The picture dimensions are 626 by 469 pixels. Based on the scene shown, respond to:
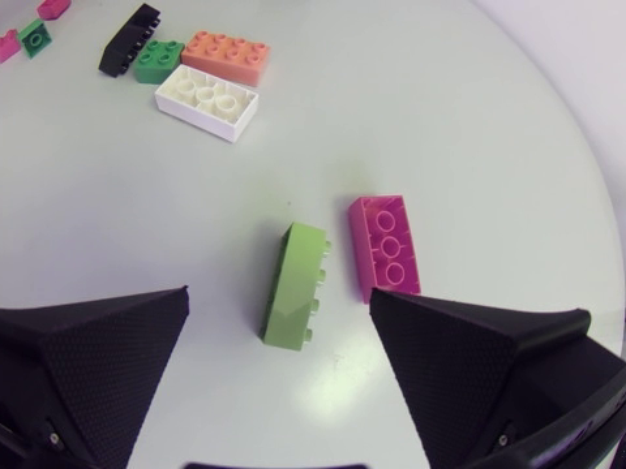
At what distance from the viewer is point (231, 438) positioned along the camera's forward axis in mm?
140

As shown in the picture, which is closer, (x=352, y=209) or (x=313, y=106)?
(x=352, y=209)

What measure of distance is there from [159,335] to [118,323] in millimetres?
26

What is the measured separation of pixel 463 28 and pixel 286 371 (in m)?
0.497

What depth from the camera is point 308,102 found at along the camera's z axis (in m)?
0.209

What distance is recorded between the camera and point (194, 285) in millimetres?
158

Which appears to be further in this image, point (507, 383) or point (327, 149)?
point (327, 149)

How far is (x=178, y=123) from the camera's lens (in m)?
0.179

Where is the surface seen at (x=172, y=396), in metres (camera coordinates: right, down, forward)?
(-0.077, 0.095, 0.138)

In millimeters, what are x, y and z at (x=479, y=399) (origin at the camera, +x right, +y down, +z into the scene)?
(39, 38, 52)

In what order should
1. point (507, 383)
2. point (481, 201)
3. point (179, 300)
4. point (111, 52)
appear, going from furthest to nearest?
1. point (481, 201)
2. point (111, 52)
3. point (179, 300)
4. point (507, 383)

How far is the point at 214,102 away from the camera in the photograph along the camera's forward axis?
0.167 meters

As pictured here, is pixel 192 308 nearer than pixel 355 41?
Yes

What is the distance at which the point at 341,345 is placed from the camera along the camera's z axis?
171mm

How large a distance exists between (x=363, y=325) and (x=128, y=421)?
0.144m

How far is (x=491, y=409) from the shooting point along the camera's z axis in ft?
0.156

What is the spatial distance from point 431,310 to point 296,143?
0.504 feet

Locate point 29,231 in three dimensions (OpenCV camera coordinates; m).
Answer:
(-0.190, 0.001, 0.132)

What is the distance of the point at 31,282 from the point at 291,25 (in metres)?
0.304

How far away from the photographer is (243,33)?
8.44 inches

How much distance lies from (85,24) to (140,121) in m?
0.176

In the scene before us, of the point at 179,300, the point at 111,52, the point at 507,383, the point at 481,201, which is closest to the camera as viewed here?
the point at 507,383

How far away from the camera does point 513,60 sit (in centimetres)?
35.5
